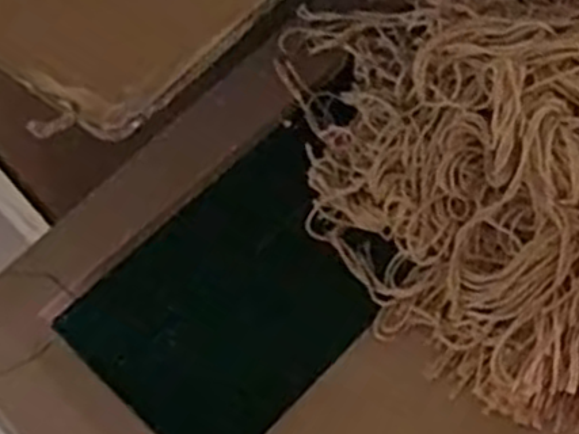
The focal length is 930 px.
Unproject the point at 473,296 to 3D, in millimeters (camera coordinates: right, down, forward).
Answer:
(94, 41, 469)

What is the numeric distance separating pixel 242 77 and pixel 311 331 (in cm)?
17.0

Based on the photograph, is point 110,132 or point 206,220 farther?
point 206,220

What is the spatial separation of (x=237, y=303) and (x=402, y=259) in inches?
5.30

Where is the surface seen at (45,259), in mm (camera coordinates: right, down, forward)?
(-130, 23, 565)

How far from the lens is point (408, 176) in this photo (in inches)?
19.39

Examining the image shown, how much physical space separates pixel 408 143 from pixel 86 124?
0.583 feet

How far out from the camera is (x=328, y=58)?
0.58m

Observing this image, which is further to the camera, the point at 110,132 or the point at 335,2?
the point at 335,2

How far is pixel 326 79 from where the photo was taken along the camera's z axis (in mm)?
583

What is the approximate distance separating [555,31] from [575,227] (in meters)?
0.10

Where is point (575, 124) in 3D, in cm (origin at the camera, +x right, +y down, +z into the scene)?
(14.4, -4.7, 45.1)

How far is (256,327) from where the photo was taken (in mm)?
614

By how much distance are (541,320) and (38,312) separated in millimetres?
268

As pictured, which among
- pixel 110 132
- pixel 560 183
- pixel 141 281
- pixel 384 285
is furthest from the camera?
pixel 141 281

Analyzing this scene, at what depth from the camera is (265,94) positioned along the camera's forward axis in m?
0.57

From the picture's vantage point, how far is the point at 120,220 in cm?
56.6

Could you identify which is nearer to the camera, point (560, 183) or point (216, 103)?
point (560, 183)

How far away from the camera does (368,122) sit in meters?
0.52

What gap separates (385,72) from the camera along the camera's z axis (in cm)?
55.6

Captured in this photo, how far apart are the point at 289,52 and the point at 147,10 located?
0.12 m

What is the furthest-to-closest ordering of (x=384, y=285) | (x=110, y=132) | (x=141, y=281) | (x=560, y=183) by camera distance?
(x=141, y=281) → (x=384, y=285) → (x=560, y=183) → (x=110, y=132)

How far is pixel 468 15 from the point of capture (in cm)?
50.5
